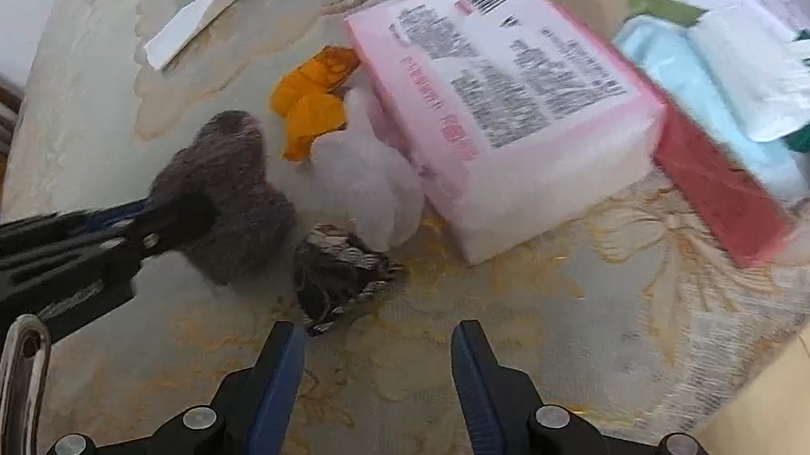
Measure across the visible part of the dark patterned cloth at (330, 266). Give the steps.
True size ≈ 4.0 cm
Edges: (307, 233), (359, 306)
Size in pixels = √((359 - 307)² + (306 - 233)²) = 90 px
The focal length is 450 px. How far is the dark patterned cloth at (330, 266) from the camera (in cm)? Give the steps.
Distance = focal length × true size / size in pixels = 450 × 4.0 / 90 = 20.0 cm
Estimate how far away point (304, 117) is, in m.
0.236
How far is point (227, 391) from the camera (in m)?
0.084
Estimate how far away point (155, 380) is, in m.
0.228
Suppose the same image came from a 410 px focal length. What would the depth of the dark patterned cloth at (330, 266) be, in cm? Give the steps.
Distance = focal length × true size / size in pixels = 410 × 4.0 / 90 = 18.2 cm
